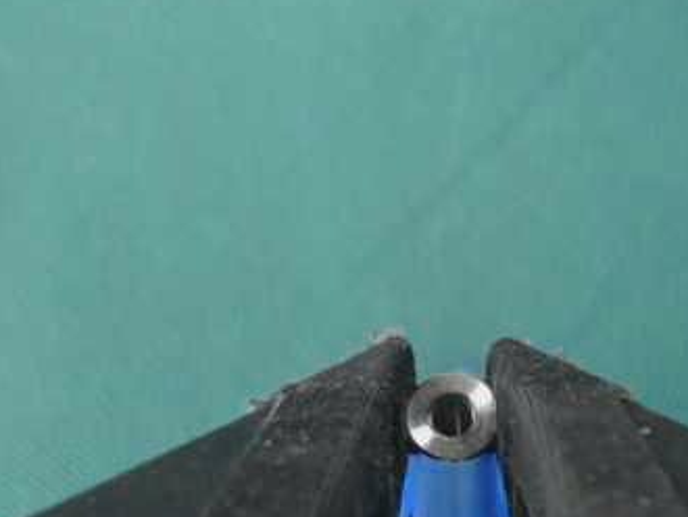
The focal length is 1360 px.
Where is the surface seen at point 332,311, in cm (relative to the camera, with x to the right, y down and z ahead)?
(-0.2, 1.0, 26.2)

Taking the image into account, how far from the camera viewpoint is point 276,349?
0.846 feet

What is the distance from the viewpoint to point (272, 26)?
0.295 metres

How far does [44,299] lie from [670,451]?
0.178 m

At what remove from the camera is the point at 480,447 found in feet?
0.465

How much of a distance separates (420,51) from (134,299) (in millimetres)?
81

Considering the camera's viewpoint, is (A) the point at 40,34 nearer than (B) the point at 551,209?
No

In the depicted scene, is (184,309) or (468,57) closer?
(184,309)

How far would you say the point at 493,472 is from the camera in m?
0.153

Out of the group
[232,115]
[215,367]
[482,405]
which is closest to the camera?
[482,405]

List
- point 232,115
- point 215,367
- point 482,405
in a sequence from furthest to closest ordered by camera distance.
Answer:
1. point 232,115
2. point 215,367
3. point 482,405

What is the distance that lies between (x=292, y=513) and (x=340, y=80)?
0.654ft

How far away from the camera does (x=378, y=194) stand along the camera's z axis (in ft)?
0.899

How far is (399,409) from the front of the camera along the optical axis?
13.8 centimetres

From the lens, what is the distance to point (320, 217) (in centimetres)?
27.2

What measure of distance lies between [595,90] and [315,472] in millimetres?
195

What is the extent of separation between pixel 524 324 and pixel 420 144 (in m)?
0.045

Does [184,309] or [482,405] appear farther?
[184,309]

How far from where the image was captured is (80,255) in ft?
0.882

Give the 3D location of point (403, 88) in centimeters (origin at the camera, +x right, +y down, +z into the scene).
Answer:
(1.3, -3.6, 28.6)

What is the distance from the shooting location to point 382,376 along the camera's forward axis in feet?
0.447

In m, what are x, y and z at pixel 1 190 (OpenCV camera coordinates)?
(-0.068, -0.013, 0.276)
